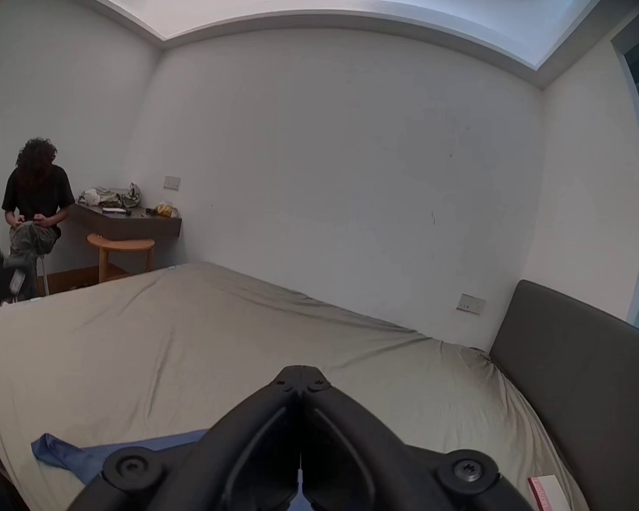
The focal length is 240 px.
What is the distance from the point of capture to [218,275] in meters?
1.370

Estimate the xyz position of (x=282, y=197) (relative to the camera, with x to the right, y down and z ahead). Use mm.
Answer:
(-218, -351, 1423)

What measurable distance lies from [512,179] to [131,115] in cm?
304.1

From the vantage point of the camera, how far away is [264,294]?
1295mm

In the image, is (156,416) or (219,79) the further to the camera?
(219,79)

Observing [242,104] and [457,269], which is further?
[242,104]

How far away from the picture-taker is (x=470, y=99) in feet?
3.684

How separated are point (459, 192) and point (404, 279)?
0.593 metres

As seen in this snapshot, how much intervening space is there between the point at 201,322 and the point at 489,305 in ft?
4.995

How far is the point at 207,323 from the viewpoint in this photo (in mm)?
834

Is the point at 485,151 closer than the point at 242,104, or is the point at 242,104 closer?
the point at 485,151

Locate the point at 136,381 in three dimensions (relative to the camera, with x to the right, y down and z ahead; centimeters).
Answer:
(-45.9, 31.5, 44.0)

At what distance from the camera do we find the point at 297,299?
4.446ft

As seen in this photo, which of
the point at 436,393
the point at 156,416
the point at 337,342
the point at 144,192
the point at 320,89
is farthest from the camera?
the point at 144,192

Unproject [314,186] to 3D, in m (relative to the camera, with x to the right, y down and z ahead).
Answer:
(-0.025, -0.401, 1.378)

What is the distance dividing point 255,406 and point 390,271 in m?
1.331

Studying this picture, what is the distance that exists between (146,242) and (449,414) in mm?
1741

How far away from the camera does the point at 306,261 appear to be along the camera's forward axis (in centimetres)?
143.1

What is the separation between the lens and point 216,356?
667 millimetres

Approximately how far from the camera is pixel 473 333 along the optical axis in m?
1.254

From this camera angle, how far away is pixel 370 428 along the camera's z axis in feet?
0.202

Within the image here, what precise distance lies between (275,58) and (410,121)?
1030 mm

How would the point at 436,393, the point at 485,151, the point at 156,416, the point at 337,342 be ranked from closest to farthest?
the point at 156,416
the point at 436,393
the point at 337,342
the point at 485,151
